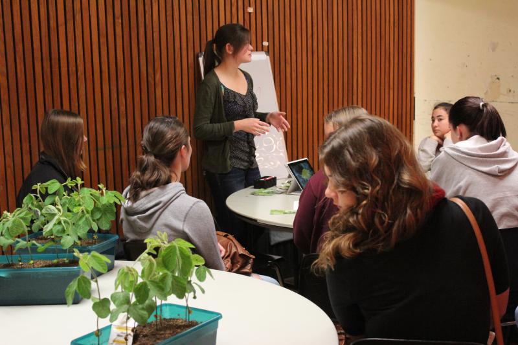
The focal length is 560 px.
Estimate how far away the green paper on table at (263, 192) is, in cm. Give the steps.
Edge pixels: (251, 192), (275, 193)
Physical span: about 18.3 cm
Apparent span = sqrt((275 - 251)^2 + (193 - 192)^2) = 24 px
Depth = focal length * physical span / apparent span = 560 * 18.3 / 24 = 427.0 cm
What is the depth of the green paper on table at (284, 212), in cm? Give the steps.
Edge pixels: (269, 212), (296, 212)
Physical span: about 16.0 cm
Apparent span = 296 - 269 = 27 px
Depth = focal length * physical span / apparent span = 560 * 16.0 / 27 = 331.9 cm
